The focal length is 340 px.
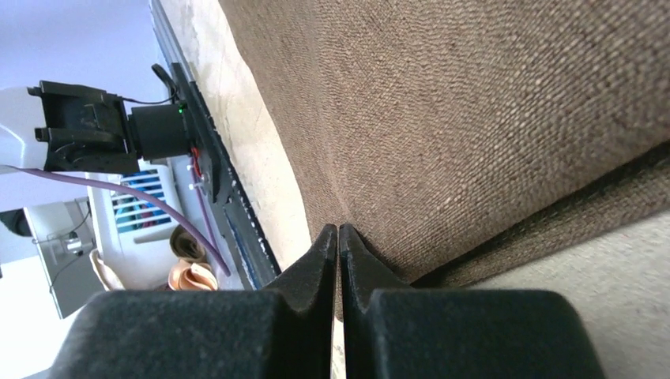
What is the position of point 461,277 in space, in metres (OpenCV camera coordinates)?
(0.036, 0.024, 0.102)

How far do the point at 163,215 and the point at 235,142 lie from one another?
52.2 cm

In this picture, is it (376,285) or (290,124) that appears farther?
(290,124)

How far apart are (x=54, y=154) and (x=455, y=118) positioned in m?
0.385

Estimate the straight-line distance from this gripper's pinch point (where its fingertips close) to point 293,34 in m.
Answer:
0.089

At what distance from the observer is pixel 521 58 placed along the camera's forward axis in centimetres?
6.9

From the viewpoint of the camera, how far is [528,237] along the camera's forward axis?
81 mm

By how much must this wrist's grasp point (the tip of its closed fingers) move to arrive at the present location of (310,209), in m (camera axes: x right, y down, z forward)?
(-0.014, -0.008, 0.029)

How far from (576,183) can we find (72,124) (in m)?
0.406

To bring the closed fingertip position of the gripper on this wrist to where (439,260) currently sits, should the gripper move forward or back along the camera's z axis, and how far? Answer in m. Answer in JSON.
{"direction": "back", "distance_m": 0.046}

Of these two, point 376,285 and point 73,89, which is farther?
point 73,89

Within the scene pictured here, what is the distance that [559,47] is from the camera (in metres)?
0.062

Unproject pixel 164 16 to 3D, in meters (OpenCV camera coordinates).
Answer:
(-0.255, -0.257, 0.489)

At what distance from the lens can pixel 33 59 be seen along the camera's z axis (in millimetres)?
535

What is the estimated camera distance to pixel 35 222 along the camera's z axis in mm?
1010

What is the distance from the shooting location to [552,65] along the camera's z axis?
6.4cm

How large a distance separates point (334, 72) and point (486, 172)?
0.072 m

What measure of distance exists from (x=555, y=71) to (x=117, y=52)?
27.89 inches

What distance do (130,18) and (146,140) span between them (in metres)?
0.319

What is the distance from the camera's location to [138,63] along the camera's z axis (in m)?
0.614

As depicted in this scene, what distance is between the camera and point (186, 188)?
2.355 ft

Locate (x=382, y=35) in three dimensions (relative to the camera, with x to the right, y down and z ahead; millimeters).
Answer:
(12, -49, 104)

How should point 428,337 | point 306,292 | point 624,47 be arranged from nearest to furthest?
point 428,337, point 624,47, point 306,292

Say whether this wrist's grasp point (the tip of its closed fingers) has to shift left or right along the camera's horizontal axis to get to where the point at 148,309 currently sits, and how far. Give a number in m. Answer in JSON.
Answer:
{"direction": "left", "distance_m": 0.017}

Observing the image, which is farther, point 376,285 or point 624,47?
point 376,285

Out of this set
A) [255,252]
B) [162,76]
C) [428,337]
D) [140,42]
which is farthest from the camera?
[140,42]

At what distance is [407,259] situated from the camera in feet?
0.374
